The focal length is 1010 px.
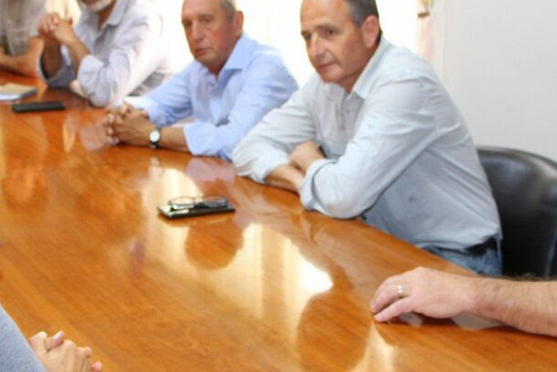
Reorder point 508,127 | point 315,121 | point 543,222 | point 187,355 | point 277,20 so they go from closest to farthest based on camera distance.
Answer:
point 187,355, point 543,222, point 315,121, point 508,127, point 277,20

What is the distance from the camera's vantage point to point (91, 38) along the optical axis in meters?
4.48

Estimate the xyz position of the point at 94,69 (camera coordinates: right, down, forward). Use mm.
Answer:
(-745, -474, 4059)

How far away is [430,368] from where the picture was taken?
1.67m

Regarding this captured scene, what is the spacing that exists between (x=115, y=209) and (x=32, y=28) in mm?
2647

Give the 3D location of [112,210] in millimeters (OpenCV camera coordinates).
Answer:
(-424, 62, 2546)

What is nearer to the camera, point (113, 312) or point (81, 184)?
point (113, 312)

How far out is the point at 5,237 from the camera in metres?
2.34

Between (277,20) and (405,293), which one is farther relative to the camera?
(277,20)

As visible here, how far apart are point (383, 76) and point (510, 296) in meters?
0.98

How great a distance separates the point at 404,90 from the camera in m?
2.57

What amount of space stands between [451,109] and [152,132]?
1.03 meters

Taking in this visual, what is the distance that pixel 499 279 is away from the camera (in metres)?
1.88

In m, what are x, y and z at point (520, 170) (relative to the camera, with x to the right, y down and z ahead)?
(0.60, -0.04, 2.55)

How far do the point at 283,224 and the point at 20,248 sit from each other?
0.62m

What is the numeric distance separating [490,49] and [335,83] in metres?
1.04

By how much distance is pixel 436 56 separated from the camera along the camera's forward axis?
3.84 metres

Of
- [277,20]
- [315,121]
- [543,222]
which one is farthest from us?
[277,20]

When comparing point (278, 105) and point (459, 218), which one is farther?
point (278, 105)

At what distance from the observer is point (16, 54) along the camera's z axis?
5.10m

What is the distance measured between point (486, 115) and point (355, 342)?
2.11 m

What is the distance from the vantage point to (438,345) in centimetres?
175

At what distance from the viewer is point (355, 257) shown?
2201 millimetres
